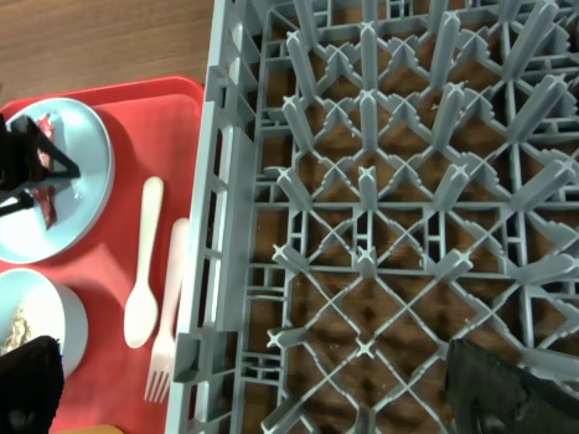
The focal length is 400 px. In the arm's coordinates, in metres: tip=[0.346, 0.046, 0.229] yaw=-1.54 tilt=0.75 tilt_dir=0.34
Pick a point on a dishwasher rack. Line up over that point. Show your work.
Dishwasher rack: at (419, 174)
Going straight down, the gripper lands at: (335, 333)
Error right in the image ≈ 0.073 m
Error up in the image ≈ 0.123 m
Image right, in the arm's axes = (cos(yaw), sin(yaw)) = (cos(-1.54), sin(-1.54)) = (0.031, -1.000)
Image up, in the arm's axes = (-sin(yaw), cos(yaw)) = (1.000, 0.031)
Move = error right * image right + error up * image up = 0.073 * (0.031, -1.000) + 0.123 * (1.000, 0.031) = (0.125, -0.069) m
Goal = tip + move = (0.346, 0.046) + (0.125, -0.069) = (0.471, -0.023) m
Length of the move = sqrt(0.125^2 + (-0.069)^2) = 0.143 m
Lined up already (within 0.02 m)? 0.143 >= 0.02, so no
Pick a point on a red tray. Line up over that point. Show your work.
Red tray: at (158, 118)
Going straight down, the gripper lands at: (335, 333)
Error right in the image ≈ -0.172 m
Error up in the image ≈ 0.211 m
Image right, in the arm's axes = (cos(yaw), sin(yaw)) = (cos(-1.54), sin(-1.54)) = (0.031, -1.000)
Image up, in the arm's axes = (-sin(yaw), cos(yaw)) = (1.000, 0.031)
Move = error right * image right + error up * image up = -0.172 * (0.031, -1.000) + 0.211 * (1.000, 0.031) = (0.206, 0.179) m
Goal = tip + move = (0.346, 0.046) + (0.206, 0.179) = (0.552, 0.225) m
Length of the move = sqrt(0.206^2 + 0.179^2) = 0.273 m
Lined up already (within 0.02 m)? 0.273 >= 0.02, so no
